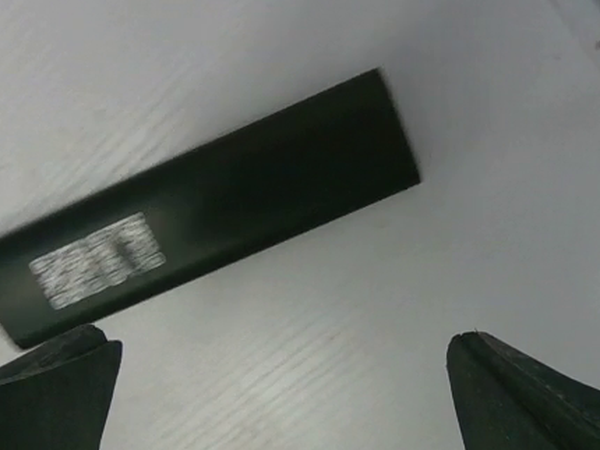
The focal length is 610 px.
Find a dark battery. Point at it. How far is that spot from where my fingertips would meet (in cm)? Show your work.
Where the fingertips would meet: pixel (279, 336), depth ≈ 14.9 cm
Dark battery: pixel (314, 162), depth ≈ 19.2 cm
Ahead = object depth - fingertip depth = 19.2 - 14.9 = 4.3 cm
Right of the fingertips ≈ 1.0 cm
Down from the fingertips ≈ -5.0 cm
Straight-line distance = √(ahead² + right² + down²) = √(4.3² + 1.0² + (-5.0)²) = 6.7 cm
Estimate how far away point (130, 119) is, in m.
0.201
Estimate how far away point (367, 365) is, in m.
0.227
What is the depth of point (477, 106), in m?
0.200
